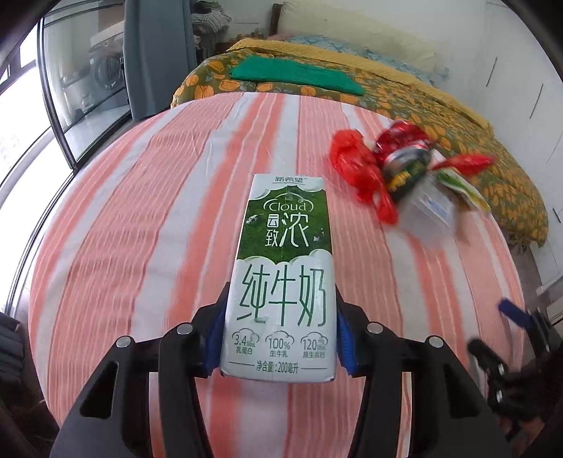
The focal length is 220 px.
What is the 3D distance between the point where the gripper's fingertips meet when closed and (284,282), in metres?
0.039

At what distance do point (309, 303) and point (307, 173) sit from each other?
0.160 m

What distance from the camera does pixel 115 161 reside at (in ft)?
0.671

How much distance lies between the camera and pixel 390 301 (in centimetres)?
14.4

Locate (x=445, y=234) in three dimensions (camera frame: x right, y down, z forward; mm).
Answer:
(154, -1, 159)

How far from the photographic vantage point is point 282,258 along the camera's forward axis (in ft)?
0.332

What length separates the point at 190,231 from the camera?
0.160m

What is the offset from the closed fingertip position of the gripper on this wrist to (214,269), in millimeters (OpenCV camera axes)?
(-46, -11, 14)

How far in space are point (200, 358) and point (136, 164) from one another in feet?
0.780

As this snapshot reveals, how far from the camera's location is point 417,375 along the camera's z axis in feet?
0.179

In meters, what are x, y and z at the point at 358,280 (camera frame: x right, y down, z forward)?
(0.058, 0.034, 0.152)

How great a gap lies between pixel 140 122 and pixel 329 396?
5.831 feet

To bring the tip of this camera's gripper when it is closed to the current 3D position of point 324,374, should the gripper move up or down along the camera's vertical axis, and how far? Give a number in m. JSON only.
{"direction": "down", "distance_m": 0.019}

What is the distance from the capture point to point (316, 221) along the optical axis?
0.114 metres

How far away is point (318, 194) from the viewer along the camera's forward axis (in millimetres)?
125

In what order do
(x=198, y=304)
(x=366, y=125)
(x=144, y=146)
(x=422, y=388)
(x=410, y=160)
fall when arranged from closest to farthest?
(x=422, y=388), (x=198, y=304), (x=410, y=160), (x=144, y=146), (x=366, y=125)

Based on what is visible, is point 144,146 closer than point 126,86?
Yes

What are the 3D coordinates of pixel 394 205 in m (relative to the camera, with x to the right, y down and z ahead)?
(0.110, -0.029, 0.186)

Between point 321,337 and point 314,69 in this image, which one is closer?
point 321,337

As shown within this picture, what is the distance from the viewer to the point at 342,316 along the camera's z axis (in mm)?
85

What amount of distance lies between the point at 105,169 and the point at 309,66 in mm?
661

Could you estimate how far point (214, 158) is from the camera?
217mm

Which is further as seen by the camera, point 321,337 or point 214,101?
point 214,101

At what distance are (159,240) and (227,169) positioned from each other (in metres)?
0.099

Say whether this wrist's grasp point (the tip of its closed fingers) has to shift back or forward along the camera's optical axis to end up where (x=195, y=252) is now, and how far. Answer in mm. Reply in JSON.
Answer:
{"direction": "forward", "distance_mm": 19}

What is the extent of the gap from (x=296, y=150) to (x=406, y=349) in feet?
0.755

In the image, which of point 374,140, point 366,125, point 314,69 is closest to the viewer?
point 374,140
